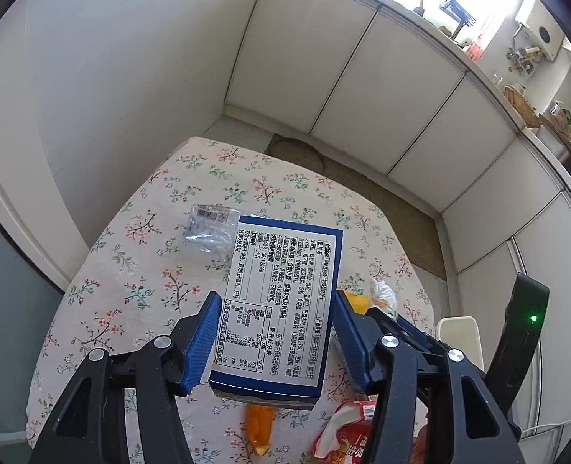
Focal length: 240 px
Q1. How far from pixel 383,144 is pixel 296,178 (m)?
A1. 0.670m

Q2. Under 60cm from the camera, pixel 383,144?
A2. no

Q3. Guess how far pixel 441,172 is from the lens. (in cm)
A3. 91.6cm

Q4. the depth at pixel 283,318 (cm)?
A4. 10.4cm

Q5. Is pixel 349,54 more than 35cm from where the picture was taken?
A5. yes

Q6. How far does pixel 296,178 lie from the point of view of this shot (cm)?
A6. 45.3cm

